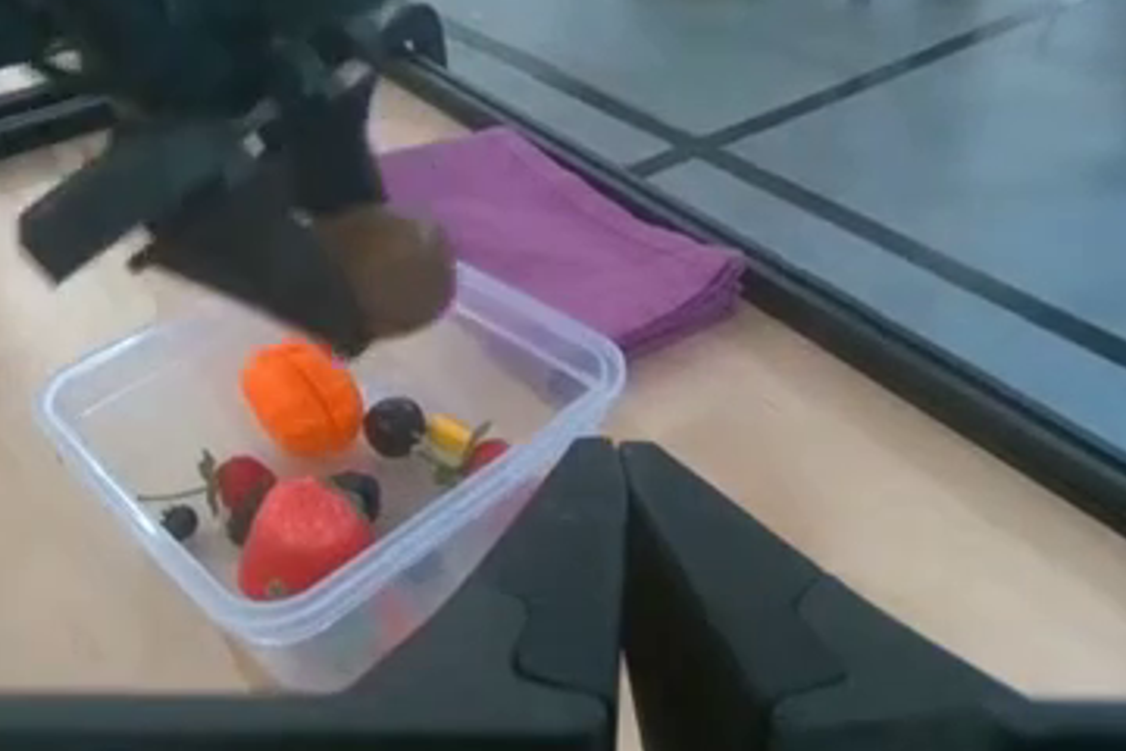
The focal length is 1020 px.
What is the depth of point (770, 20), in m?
3.175
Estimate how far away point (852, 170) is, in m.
2.381
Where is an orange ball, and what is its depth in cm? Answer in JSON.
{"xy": [304, 392], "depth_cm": 40.8}
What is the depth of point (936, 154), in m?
2.414
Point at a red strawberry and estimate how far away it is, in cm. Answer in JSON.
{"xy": [311, 539], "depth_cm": 34.5}
